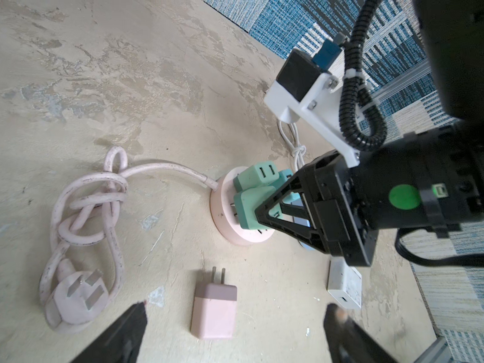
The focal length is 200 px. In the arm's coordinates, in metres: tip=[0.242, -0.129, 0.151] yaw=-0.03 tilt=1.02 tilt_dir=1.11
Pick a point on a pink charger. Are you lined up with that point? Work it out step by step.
Pink charger: pixel (215, 296)
Where the gripper would land, going straight down: (151, 282)
Offset right in the picture ≈ 0.057 m
Offset up in the picture ≈ -0.013 m
Picture right, in the arm's axes = (cos(yaw), sin(yaw)) = (cos(-0.03), sin(-0.03)) = (1.000, -0.030)
Picture up, in the arm's axes = (-sin(yaw), cos(yaw)) = (0.030, 1.000)
Move = offset right · picture right + offset up · picture up = 0.057 · (1.000, -0.030) + (-0.013) · (0.030, 1.000) = (0.057, -0.015) m
New position = tip + move = (0.242, -0.129) + (0.057, -0.015) = (0.299, -0.144) m
Distance to move = √(0.057² + (-0.015)²) = 0.059 m
Lined up (within 0.02 m)? 0.059 ≥ 0.02, so no
